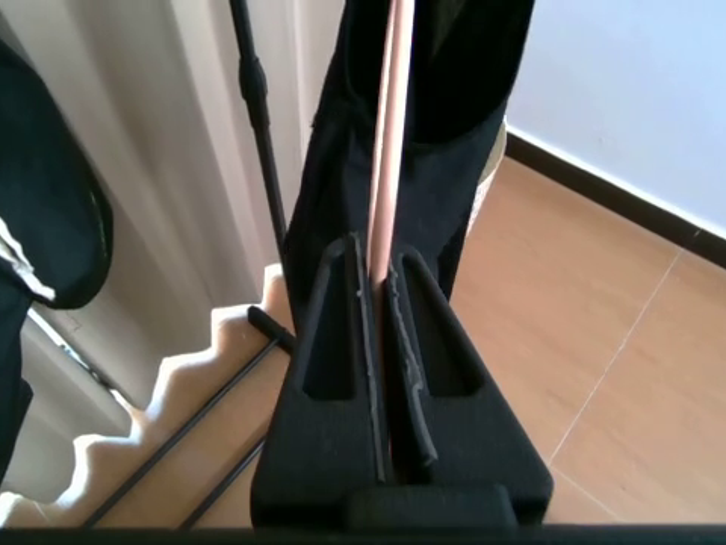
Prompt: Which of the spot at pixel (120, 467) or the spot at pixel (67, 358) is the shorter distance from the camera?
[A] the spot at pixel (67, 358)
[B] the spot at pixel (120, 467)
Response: A

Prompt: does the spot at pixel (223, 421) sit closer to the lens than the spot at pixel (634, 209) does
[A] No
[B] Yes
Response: B

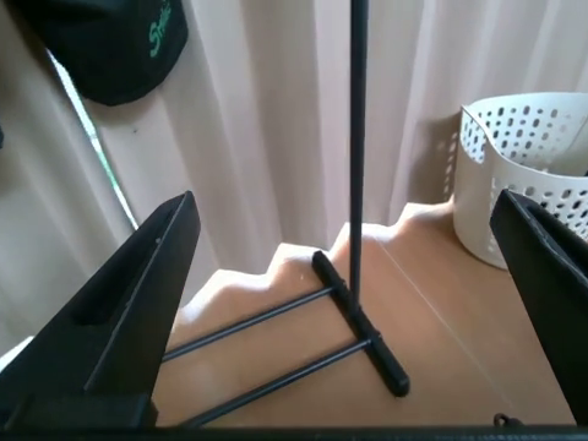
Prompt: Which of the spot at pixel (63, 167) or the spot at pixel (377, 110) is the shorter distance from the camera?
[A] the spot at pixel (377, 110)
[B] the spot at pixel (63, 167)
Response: B

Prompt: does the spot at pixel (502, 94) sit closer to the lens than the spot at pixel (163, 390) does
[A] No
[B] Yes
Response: A

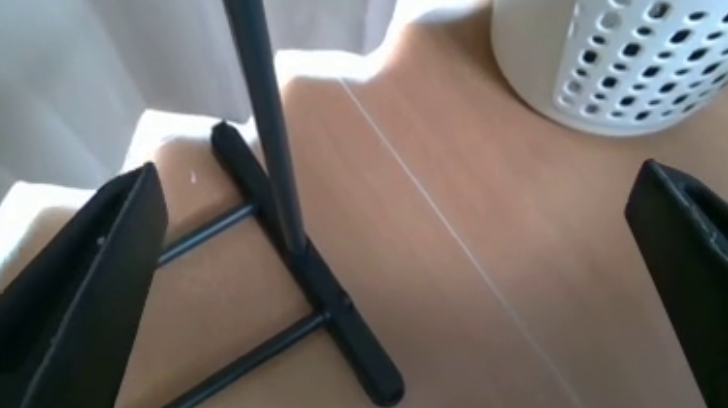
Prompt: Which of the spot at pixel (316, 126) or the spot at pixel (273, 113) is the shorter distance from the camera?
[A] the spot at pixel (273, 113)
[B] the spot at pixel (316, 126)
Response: A

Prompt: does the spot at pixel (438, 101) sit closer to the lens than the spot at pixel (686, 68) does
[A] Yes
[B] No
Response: B

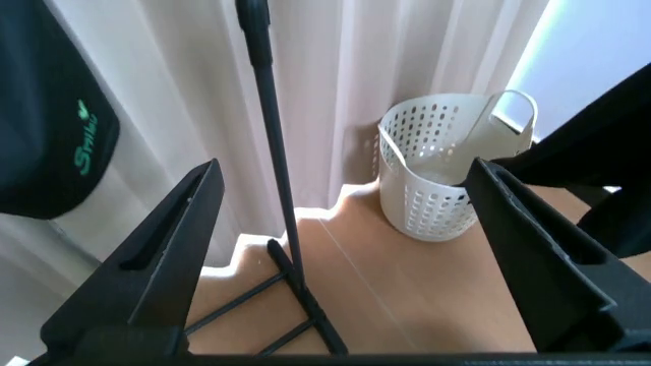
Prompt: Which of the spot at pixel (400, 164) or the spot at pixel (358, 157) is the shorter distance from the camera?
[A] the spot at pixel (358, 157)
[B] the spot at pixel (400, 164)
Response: B

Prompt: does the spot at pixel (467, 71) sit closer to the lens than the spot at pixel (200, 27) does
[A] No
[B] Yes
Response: A

